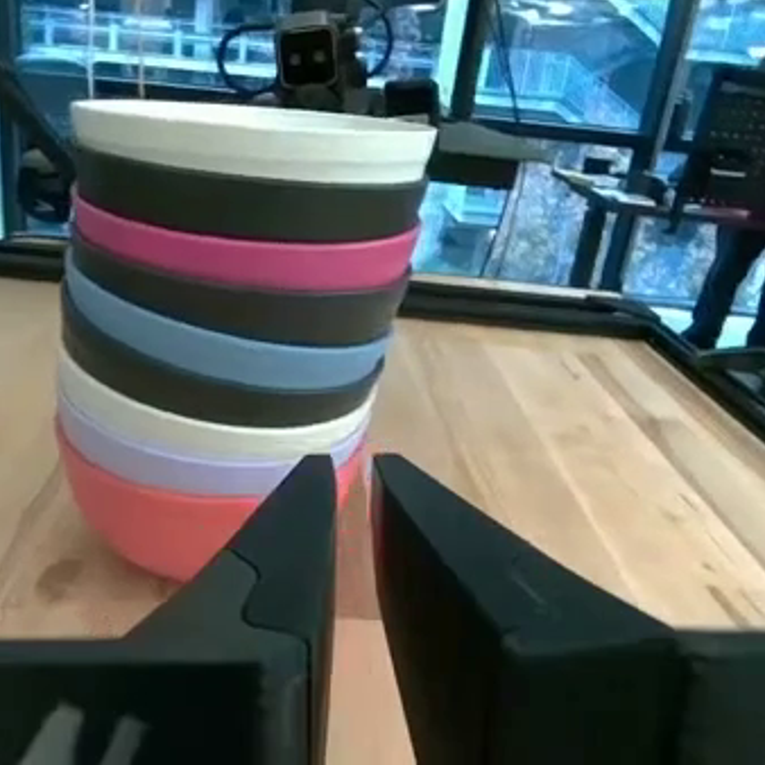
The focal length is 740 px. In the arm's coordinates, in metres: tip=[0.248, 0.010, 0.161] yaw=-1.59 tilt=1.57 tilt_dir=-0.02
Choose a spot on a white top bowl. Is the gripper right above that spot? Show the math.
White top bowl: at (218, 139)
Where the gripper would land: below the picture
Error right in the picture ≈ -0.039 m
Error up in the picture ≈ 0.157 m
Picture right, in the arm's axes = (cos(yaw), sin(yaw)) = (cos(-1.59), sin(-1.59)) = (-0.019, -1.000)
Picture up, in the arm's axes = (-sin(yaw), cos(yaw)) = (1.000, -0.019)
Move = error right × picture right + error up × picture up = -0.039 × (-0.019, -1.000) + 0.157 × (1.000, -0.019) = (0.158, 0.036) m
Goal = tip + move = (0.248, 0.010) + (0.158, 0.036) = (0.406, 0.046) m
Distance to move = √(0.158² + 0.036²) = 0.162 m
Lined up (within 0.02 m)? 0.162 ≥ 0.02, so no
